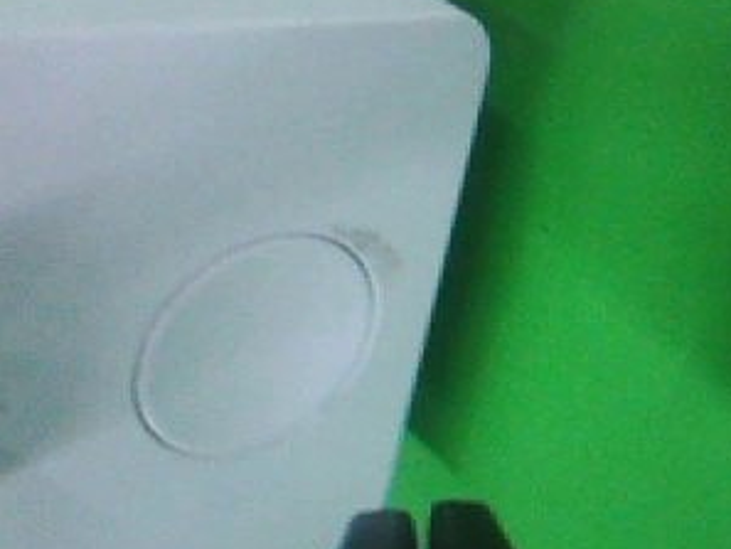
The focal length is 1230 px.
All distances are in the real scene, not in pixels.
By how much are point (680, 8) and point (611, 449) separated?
5.8 cm

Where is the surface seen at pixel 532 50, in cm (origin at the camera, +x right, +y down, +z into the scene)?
(2.3, -3.1, 17.1)

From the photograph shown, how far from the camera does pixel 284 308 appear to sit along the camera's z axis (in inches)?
5.92

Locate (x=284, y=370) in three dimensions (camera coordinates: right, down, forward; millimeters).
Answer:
(-10, 12, 156)

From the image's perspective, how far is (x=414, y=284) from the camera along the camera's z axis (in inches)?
6.31

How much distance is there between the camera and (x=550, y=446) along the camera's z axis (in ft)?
0.57

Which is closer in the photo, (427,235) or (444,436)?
(427,235)

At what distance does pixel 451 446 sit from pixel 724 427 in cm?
5.6

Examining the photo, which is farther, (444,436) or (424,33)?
(444,436)

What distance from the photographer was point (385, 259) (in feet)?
0.51

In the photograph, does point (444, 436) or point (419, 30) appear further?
point (444, 436)

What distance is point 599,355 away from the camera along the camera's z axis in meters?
0.17

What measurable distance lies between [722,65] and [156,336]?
2.88 inches

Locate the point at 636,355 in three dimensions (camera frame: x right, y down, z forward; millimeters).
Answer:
(35, 11, 159)

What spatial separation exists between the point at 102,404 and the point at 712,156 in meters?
0.08

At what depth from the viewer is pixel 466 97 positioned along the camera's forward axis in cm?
15.0

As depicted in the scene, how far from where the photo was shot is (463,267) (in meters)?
0.19

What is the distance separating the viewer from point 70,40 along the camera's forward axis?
124mm

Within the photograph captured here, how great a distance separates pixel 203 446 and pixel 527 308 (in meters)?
0.05

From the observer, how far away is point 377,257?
0.505ft

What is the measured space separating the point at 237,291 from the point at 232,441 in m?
0.02
